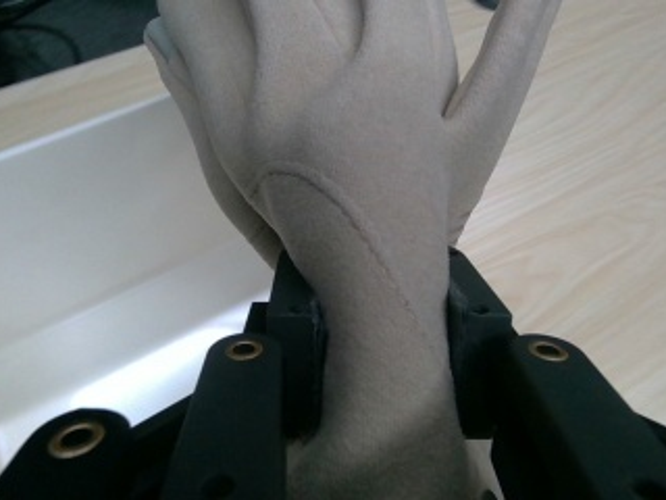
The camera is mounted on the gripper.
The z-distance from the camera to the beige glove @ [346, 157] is 8.5 cm.
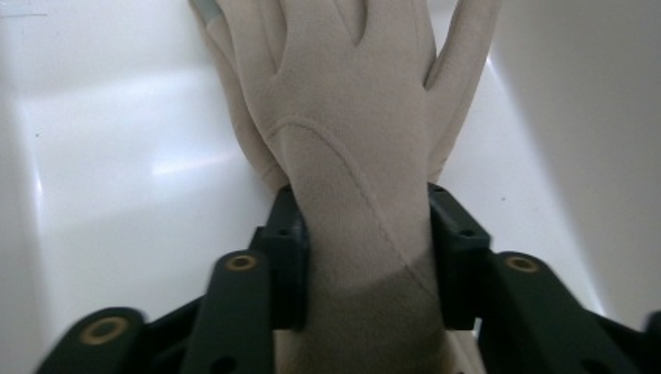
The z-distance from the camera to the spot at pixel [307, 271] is 8.2 cm.
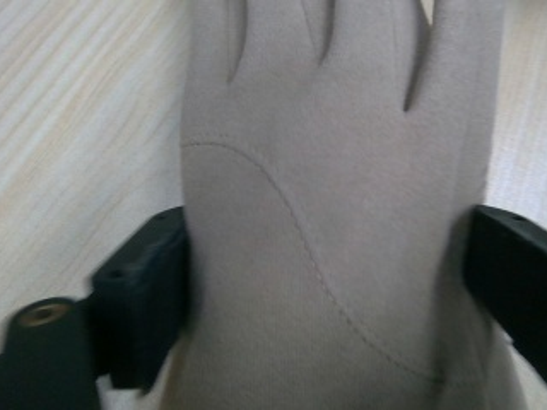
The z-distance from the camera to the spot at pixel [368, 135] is 9.3 cm.
